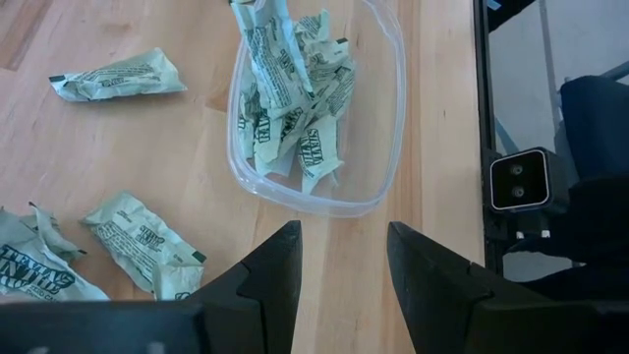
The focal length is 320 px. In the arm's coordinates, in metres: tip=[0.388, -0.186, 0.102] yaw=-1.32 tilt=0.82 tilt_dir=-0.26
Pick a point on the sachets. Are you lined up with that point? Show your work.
Sachets: pixel (290, 98)
Going straight down, the gripper lands at: (265, 258)
Error right in the picture ≈ -0.007 m, after correcting for the viewing angle (in raw pixels, the point is right of the landing spot)
Error up in the picture ≈ 0.076 m
Picture right, in the arm's axes = (cos(yaw), sin(yaw)) = (cos(-1.32), sin(-1.32)) = (0.248, -0.969)
Picture up, in the arm's axes = (-sin(yaw), cos(yaw)) = (0.969, 0.248)
Move = error right · picture right + error up · picture up = -0.007 · (0.248, -0.969) + 0.076 · (0.969, 0.248) = (0.072, 0.026) m
Target = tip + move = (0.388, -0.186) + (0.072, 0.026) = (0.460, -0.160) m
Length of the move = √(0.072² + 0.026²) = 0.077 m
Lined up (within 0.02 m)? 0.077 ≥ 0.02, so no
